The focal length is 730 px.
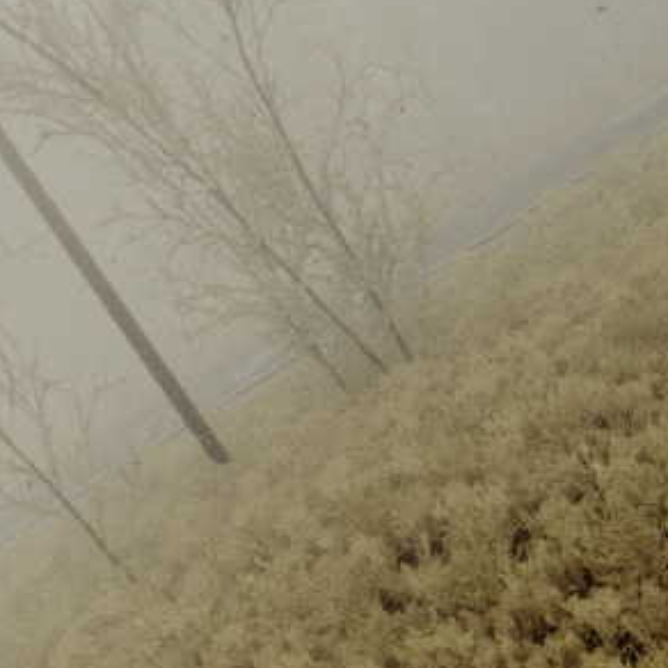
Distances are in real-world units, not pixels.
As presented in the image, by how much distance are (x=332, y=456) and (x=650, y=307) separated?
4.69m

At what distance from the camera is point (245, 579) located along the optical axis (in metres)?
8.12

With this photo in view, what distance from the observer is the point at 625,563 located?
522 centimetres

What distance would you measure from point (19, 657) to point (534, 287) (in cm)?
896

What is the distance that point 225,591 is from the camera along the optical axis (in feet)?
26.8

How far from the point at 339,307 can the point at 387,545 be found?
18.4 ft

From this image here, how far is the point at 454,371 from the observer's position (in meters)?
10.9

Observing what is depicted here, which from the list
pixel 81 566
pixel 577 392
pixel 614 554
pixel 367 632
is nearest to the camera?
pixel 614 554

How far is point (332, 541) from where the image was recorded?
7789 millimetres

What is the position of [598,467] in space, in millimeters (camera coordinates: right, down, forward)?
(2267, 1171, 6156)

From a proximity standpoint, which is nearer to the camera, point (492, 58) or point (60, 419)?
point (60, 419)

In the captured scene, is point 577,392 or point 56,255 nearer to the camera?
point 577,392

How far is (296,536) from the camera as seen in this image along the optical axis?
832 centimetres

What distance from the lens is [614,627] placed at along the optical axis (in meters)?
4.74

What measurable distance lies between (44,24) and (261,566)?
713cm

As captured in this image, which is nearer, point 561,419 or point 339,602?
point 339,602

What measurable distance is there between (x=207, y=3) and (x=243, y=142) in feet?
86.5

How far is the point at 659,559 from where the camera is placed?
5000 millimetres

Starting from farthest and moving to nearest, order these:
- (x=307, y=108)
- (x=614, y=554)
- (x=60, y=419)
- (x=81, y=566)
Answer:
(x=307, y=108) → (x=60, y=419) → (x=81, y=566) → (x=614, y=554)

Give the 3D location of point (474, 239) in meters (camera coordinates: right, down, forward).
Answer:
(3.54, -2.28, 18.67)

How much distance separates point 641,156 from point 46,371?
32110 millimetres
